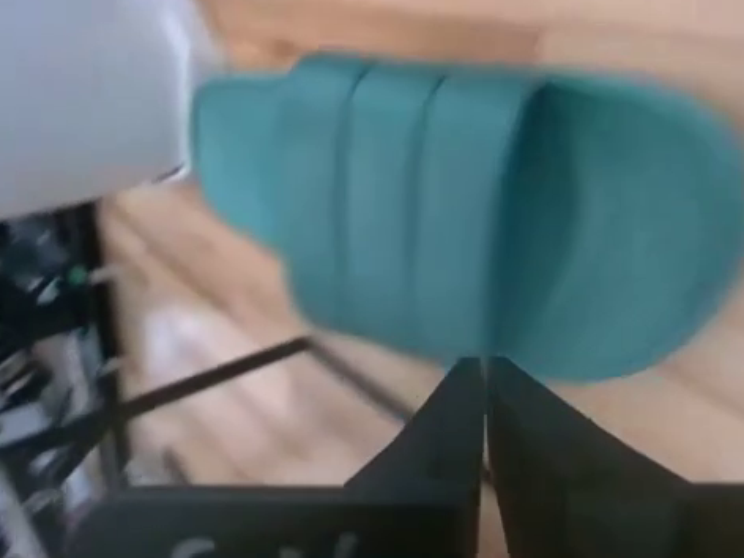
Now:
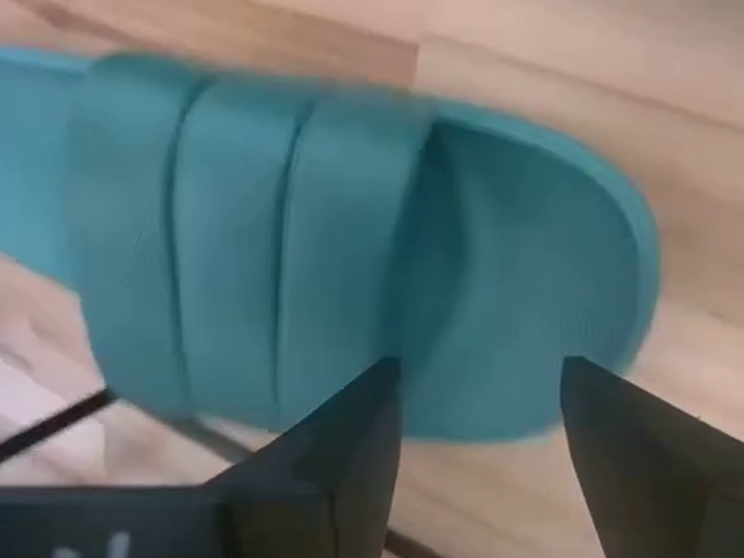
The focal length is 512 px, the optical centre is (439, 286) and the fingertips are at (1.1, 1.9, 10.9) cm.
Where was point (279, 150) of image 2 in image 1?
[416, 112]
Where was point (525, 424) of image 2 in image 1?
[617, 366]
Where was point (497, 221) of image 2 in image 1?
[604, 174]
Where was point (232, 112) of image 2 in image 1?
[383, 87]
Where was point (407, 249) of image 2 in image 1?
[524, 202]
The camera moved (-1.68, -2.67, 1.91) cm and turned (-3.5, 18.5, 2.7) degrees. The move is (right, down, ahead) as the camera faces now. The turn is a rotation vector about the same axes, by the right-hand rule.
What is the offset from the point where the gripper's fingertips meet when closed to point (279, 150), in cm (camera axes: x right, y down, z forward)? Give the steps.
In image 1: (416, 112)
Lens distortion: small
With the camera's turn undone = (416, 112) rotated by (3.5, -18.5, -2.7) degrees = (229, 67)
Disparity in y = 67 - 150 = -83 px
Pixels from centre = 67 - 286 = -219 px
Depth = (focal length * move down - pixels from centre * move ahead) / disparity = (512 * (-2.67) - (-219) * 1.91) / (-83) = (-1367.04 - (-418.29)) / (-83) = -948.75 / (-83) = 11.4 cm
Right of the camera = (x - centre x) * depth / focal length = (279 - 439) * 11.4 / 512 = -3.6 cm
Down from the camera = (y - centre y) * depth / focal length = (150 - 286) * 11.4 / 512 = -3.0 cm
Offset = (right, down, depth) - fingertips = (-3.6, -3.0, 11.4) - (1.1, 1.9, 10.9) = (-4.7, -4.9, 0.5) cm
Between the fingers? no
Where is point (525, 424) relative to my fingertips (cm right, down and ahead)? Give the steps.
In image 1: (617, 366)
Lens distortion: small
With the camera's turn undone = (617, 366) rotated by (3.5, -18.5, -2.7) degrees = (447, 326)
Disparity in y = 326 - 424 = -98 px
Pixels from centre = 326 - 286 = 40 px
Depth = (focal length * move down - pixels from centre * move ahead) / disparity = (512 * (-2.67) - 40 * 1.91) / (-98) = (-1367.04 - 76.4) / (-98) = -1443.44 / (-98) = 14.7 cm
Right of the camera = (x - centre x) * depth / focal length = (525 - 439) * 14.7 / 512 = 2.5 cm
Down from the camera = (y - centre y) * depth / focal length = (424 - 286) * 14.7 / 512 = 4.0 cm
Offset = (right, down, depth) - fingertips = (2.5, 4.0, 14.7) - (1.1, 1.9, 10.9) = (1.4, 2.1, 3.8) cm
Between the fingers? no
